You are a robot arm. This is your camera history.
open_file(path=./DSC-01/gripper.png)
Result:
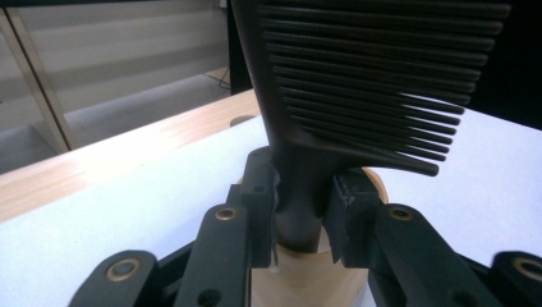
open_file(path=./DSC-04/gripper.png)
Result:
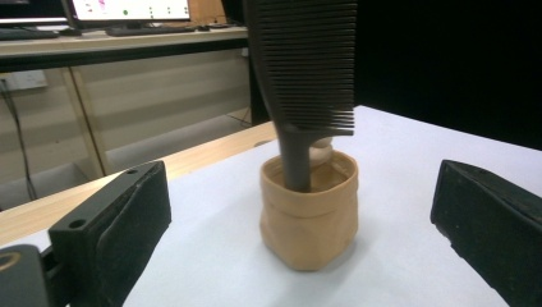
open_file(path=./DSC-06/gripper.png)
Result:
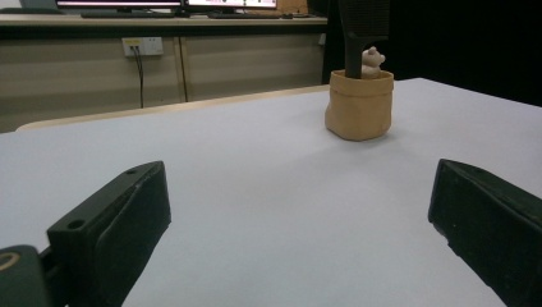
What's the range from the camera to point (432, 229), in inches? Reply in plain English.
It's about 8.5 in away.
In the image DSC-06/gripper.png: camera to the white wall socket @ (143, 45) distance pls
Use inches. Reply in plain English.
The white wall socket @ (143, 45) sits about 49.8 in away.
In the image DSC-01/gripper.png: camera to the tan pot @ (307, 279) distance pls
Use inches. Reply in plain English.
About 3.7 in.
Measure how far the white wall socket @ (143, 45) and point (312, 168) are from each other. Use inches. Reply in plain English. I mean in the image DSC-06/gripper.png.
My estimate is 49.9 in.
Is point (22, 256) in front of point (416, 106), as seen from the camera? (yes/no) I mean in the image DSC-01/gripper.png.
no
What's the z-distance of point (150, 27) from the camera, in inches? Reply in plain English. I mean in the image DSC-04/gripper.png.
Point (150, 27) sits about 58.6 in away.
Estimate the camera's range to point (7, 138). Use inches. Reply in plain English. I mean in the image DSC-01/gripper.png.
Somewhere near 51.7 in.
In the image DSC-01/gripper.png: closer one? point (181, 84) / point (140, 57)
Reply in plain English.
That would be point (140, 57).
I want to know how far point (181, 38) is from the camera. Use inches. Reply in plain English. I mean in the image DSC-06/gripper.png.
I'd say 53.6 in.
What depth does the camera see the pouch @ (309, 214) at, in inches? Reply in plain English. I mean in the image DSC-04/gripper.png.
The depth is 7.4 in.
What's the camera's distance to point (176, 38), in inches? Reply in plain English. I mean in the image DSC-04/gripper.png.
Approximately 51.9 in.
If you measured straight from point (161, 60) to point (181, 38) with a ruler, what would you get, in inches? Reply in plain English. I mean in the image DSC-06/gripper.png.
It's about 6.0 in.
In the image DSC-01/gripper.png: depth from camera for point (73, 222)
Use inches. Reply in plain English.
Roughly 8.0 in.
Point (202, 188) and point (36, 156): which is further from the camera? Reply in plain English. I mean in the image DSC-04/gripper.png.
That's point (36, 156).
